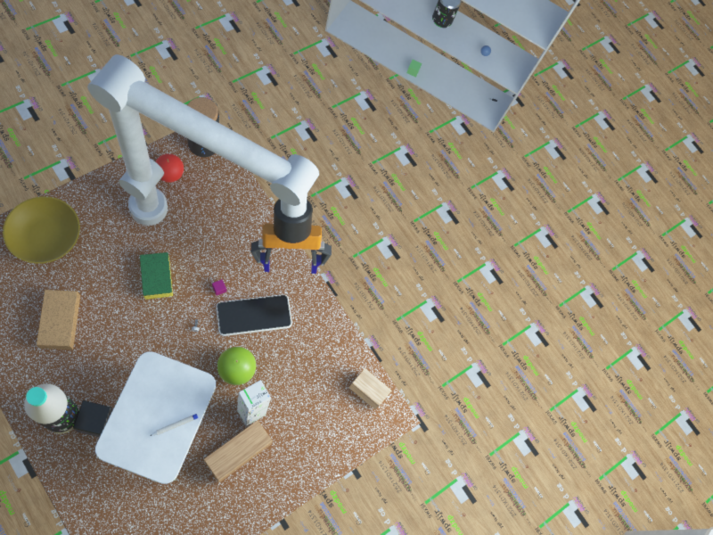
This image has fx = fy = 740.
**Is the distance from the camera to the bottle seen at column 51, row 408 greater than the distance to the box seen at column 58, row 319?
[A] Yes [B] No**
[B] No

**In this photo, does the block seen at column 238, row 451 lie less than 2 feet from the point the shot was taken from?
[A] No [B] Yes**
[A] No

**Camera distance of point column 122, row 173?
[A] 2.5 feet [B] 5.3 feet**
[B] 5.3 feet

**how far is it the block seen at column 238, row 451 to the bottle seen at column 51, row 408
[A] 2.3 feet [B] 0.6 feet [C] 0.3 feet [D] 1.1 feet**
[D] 1.1 feet

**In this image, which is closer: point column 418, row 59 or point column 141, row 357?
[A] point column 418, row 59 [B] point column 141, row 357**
[B] point column 141, row 357

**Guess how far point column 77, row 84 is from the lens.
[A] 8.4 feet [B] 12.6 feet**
[A] 8.4 feet

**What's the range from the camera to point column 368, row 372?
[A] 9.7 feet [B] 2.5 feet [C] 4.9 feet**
[C] 4.9 feet

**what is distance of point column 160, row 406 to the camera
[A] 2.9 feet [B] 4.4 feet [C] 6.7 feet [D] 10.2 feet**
[B] 4.4 feet

